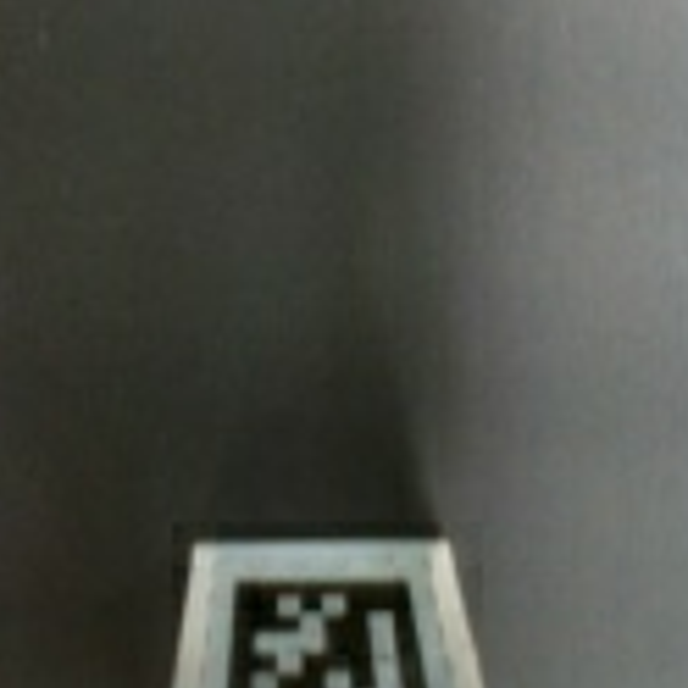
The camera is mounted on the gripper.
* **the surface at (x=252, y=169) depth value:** 9.8 cm
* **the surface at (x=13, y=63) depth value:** 9.5 cm
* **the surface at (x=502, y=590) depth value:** 10.8 cm
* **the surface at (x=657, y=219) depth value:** 10.2 cm
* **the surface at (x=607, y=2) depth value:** 9.8 cm
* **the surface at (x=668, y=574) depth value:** 10.9 cm
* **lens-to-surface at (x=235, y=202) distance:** 9.9 cm
